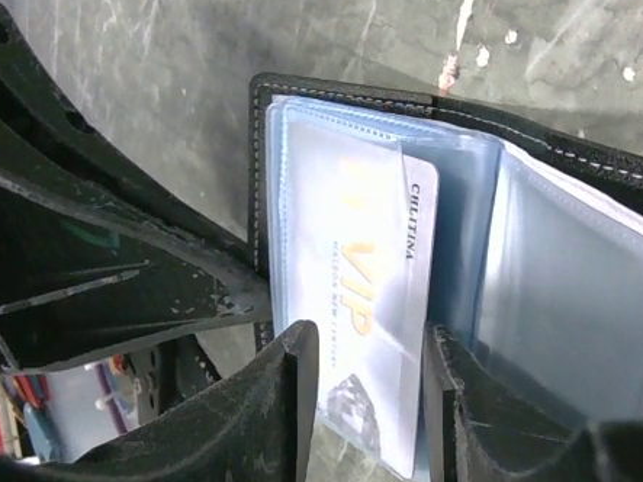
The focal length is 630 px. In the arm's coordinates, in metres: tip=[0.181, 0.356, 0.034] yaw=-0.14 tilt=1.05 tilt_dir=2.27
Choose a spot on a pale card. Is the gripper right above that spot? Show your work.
Pale card: at (363, 291)
Spot straight below the gripper: (400, 328)
Gap right in the picture ~ -0.012 m
Gap up in the picture ~ 0.006 m
Picture right, in the arm's axes = (cos(yaw), sin(yaw)) = (cos(-0.14), sin(-0.14)) = (0.990, -0.140)
Picture up, in the arm's axes = (-sin(yaw), cos(yaw)) = (0.140, 0.990)
Move = gap right * picture right + gap up * picture up = -0.012 * (0.990, -0.140) + 0.006 * (0.140, 0.990) = (-0.011, 0.008) m
Goal = tip + move = (0.181, 0.356) + (-0.011, 0.008) = (0.170, 0.364) m
Distance to move = sqrt((-0.011)**2 + 0.008**2) = 0.014 m
Lined up (within 0.02 m)? 0.014 < 0.02, so yes
